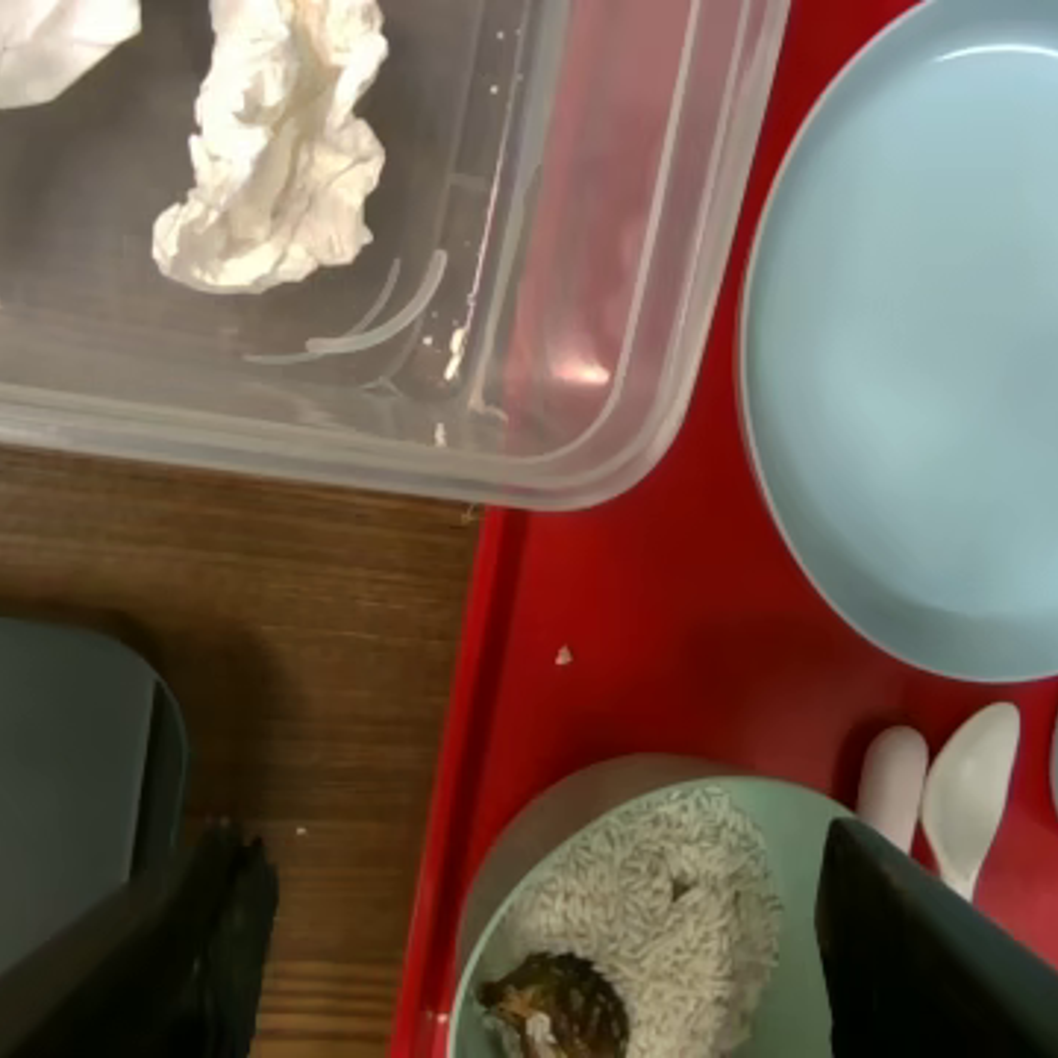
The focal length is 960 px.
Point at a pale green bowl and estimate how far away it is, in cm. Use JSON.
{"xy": [794, 812], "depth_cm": 23.8}
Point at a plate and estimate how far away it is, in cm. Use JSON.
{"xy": [1024, 312], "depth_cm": 26.5}
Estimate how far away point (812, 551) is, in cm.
24.9
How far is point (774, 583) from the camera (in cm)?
26.0
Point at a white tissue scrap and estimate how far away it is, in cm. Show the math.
Position in the image: (265, 221)
Edge pixels: (200, 129), (382, 163)
Span in the image = sqrt((382 - 200)^2 + (163 - 129)^2) = 185 px
Actual span: about 3.6 cm
Depth = focal length * actual span / span in the image = 960 * 3.6 / 185 = 18.7 cm
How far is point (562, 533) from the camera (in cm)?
24.0
